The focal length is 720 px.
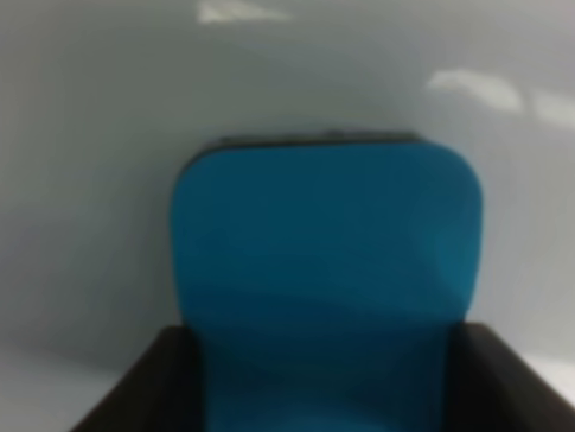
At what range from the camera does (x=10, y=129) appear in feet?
0.37

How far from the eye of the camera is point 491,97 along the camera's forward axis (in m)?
0.12

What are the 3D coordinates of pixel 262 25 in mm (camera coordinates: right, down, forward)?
(-4, -29, 109)

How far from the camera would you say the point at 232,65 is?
11.1 cm

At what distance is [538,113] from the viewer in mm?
116

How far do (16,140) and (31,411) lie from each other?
1.92 inches

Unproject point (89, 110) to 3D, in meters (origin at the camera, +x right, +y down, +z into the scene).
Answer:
(-0.031, -0.016, 0.112)

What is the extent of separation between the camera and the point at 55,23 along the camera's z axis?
0.351 ft

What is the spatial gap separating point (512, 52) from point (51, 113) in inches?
2.83

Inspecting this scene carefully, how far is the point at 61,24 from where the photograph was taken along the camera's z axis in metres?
0.11

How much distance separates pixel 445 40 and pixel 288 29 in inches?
0.95

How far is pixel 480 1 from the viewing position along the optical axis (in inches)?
4.34

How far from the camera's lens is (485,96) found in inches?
4.53

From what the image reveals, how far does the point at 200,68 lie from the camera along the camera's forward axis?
111 millimetres

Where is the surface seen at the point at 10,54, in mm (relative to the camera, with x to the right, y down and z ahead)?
(-42, -24, 108)

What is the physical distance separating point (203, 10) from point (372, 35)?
0.03 m
